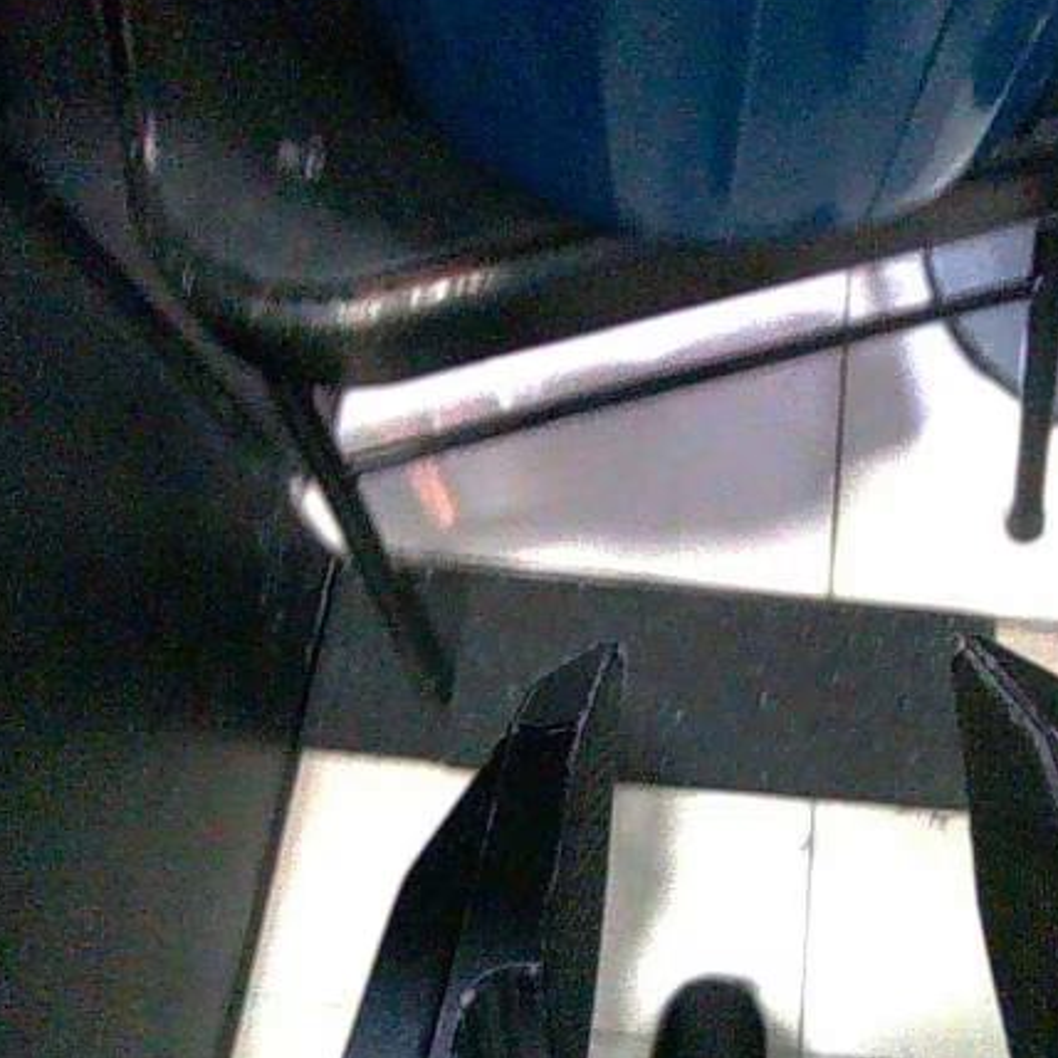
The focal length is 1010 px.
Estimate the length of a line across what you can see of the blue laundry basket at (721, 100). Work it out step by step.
Real size ~ 18.7 cm
Opposite edges: (421, 100), (1032, 100)
Size in pixels = 1032 - 421 = 611 px
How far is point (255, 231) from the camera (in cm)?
30.5
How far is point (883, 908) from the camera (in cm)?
64.2
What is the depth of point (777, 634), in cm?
66.8
